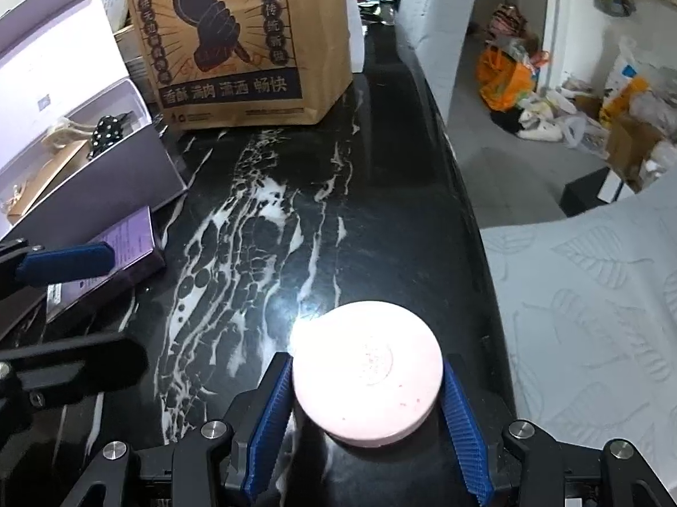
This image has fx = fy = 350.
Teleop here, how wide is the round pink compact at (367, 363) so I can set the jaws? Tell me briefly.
Probably around 48 mm.
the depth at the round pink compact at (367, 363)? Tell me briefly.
Approximately 108 mm.
